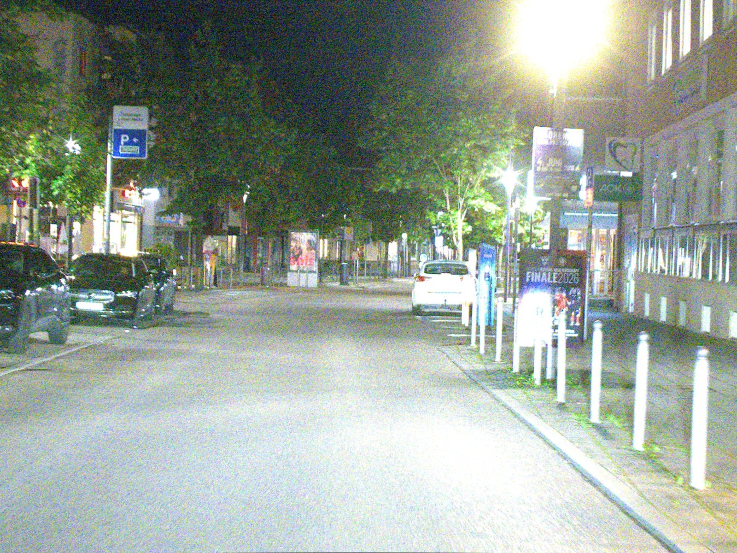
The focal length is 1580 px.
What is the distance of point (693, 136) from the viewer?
35.3 metres

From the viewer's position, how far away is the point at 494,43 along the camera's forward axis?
5756 centimetres

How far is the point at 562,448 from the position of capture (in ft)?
41.6

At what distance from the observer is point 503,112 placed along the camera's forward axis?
5751cm

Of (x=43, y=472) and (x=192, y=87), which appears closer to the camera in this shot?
(x=43, y=472)

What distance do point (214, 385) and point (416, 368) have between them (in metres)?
4.33

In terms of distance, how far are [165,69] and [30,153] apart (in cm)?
2963

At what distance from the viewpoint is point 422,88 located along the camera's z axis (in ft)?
193

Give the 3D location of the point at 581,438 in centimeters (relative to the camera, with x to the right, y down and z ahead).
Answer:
(180, 135, 1335)

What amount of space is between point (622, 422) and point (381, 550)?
21.7ft

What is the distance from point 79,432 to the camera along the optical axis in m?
12.9

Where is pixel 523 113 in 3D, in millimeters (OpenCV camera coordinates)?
(5896, -6201, 60364)

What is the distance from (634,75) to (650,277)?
471 inches

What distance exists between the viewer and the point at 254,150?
192 ft

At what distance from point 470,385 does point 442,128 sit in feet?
125

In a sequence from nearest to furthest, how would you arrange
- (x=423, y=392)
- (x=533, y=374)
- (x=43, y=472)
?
1. (x=43, y=472)
2. (x=423, y=392)
3. (x=533, y=374)

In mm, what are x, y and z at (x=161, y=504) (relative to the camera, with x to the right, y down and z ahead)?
(-1234, 1351, 9405)

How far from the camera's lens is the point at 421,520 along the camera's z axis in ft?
30.2

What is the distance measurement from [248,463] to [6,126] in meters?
18.4

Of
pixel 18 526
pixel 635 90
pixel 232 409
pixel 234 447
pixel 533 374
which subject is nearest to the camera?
pixel 18 526

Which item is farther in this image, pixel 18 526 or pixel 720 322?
pixel 720 322

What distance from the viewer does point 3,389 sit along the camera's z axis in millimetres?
16683
